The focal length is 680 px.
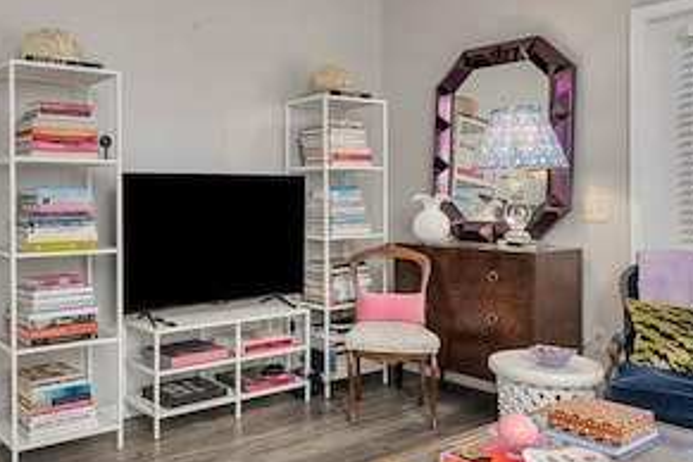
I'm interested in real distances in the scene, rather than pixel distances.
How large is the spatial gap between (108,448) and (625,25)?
129 inches

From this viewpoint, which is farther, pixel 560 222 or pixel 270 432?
pixel 560 222

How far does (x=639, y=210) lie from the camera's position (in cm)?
372

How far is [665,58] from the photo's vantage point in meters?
3.75

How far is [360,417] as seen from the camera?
144 inches

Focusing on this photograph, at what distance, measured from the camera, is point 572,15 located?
393cm

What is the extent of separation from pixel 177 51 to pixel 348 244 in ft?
5.48

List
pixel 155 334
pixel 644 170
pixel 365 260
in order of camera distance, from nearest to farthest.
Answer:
pixel 155 334 < pixel 644 170 < pixel 365 260

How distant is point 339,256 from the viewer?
14.6ft

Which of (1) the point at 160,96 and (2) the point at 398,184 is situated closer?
(1) the point at 160,96

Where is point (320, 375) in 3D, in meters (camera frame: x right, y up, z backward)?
(-0.18, -0.87, -4.15)

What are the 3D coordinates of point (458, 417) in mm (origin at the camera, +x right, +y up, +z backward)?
(547, -976, -3745)

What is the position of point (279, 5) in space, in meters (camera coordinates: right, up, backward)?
(-0.43, 1.36, -4.14)

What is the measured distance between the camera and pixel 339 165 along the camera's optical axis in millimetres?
4051

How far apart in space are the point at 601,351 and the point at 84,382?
2.63 meters

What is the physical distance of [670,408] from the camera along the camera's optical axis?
9.44 ft

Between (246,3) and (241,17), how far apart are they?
95mm

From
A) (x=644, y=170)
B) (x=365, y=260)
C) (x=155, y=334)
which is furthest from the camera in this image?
(x=365, y=260)

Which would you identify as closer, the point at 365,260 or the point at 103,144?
the point at 103,144

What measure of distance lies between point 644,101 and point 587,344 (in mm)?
1266

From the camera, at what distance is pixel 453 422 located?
12.0 ft

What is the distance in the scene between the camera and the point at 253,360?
3.72 meters

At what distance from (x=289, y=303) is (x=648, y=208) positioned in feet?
6.17
